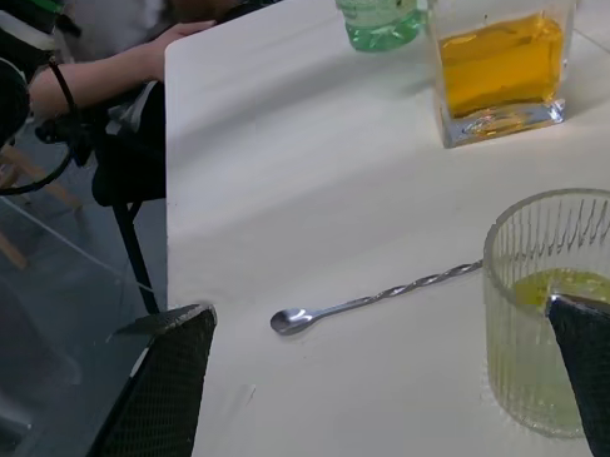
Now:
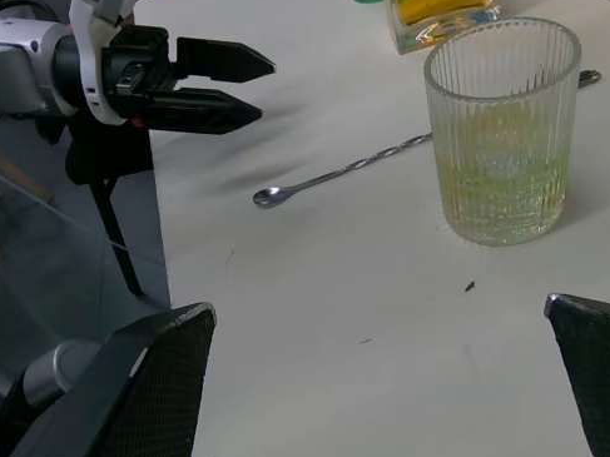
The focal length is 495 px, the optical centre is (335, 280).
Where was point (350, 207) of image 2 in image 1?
[380, 349]
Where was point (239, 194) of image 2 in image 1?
[258, 309]
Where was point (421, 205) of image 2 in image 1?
[463, 361]
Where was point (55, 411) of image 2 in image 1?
on the gripper
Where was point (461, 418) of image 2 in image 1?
out of view
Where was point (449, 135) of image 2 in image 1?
[508, 329]
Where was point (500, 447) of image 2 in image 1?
out of view
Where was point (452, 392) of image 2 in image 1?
out of view
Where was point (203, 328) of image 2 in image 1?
on the gripper
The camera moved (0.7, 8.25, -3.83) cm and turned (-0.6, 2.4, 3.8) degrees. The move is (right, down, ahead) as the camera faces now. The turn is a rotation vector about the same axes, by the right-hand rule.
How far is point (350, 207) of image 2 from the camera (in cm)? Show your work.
Same point in image 1: (380, 349)
Lens distortion: small
Without the rotation = (380, 349) rotated by (0.6, -2.4, -3.8) degrees = (363, 341)
Disparity in y = 341 - 207 = 134 px
Pixels from centre = 341 - 280 = 61 px
Depth = (focal length · move down - pixels from centre · move ahead) / disparity = (495 · 8.25 - 61 · (-3.83)) / 134 = (4083.75 - (-233.63)) / 134 = 4317.38 / 134 = 32.2 cm
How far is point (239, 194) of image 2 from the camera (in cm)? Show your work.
Same point in image 1: (258, 309)
Lens distortion: small
Without the rotation = (258, 309) rotated by (0.6, -2.4, -3.8) degrees = (239, 310)
Disparity in y = 310 - 194 = 116 px
Pixels from centre = 310 - 280 = 30 px
Depth = (focal length · move down - pixels from centre · move ahead) / disparity = (495 · 8.25 - 30 · (-3.83)) / 116 = (4083.75 - (-114.9)) / 116 = 4198.65 / 116 = 36.2 cm
